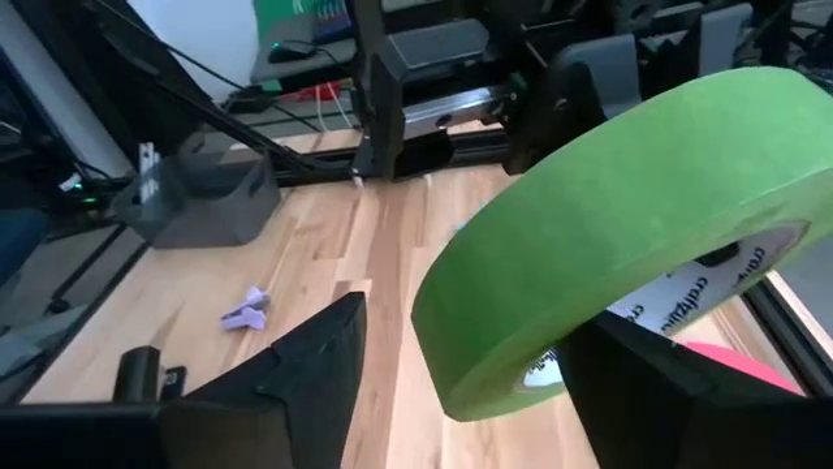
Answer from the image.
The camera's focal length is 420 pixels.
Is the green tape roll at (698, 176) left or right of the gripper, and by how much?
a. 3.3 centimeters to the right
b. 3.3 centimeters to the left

a.

